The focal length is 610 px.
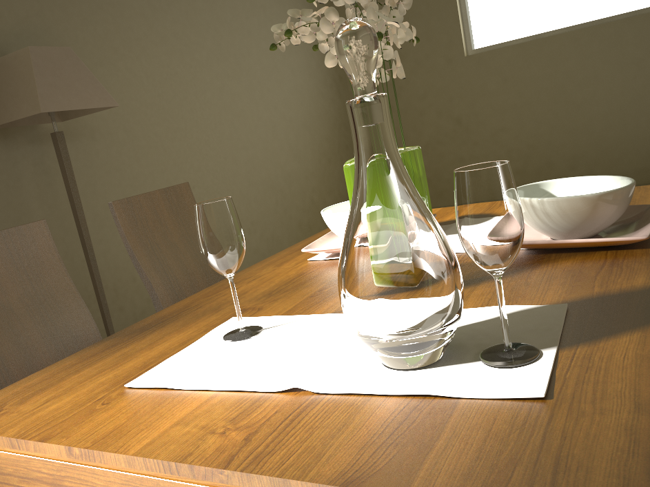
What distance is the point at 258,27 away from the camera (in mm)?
5512

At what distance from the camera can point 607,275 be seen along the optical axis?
98cm

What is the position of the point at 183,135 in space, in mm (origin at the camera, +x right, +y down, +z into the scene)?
(-1064, -811, 4562)

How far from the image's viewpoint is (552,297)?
93cm

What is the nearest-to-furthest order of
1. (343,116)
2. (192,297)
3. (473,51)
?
(192,297) < (473,51) < (343,116)

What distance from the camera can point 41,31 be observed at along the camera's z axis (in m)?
3.59

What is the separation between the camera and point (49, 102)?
298 centimetres

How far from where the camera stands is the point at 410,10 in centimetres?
642

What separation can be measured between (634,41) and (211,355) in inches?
229

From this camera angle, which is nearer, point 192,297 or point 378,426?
point 378,426

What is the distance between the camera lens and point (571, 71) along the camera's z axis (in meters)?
5.85

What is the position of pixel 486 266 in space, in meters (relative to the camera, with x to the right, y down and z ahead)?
(0.18, 0.03, 0.70)

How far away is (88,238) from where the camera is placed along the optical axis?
133 inches

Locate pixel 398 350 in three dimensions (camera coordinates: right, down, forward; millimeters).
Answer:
(87, 127, 730)

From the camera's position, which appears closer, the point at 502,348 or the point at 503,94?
the point at 502,348

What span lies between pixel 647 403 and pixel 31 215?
11.4 feet

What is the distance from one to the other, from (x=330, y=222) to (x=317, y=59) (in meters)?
5.26

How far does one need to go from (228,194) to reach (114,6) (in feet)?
5.31

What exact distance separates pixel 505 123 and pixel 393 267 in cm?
596

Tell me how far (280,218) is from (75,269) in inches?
88.7

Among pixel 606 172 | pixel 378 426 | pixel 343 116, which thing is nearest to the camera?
pixel 378 426

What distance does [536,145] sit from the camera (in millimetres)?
6171

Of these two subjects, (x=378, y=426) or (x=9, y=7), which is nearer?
(x=378, y=426)
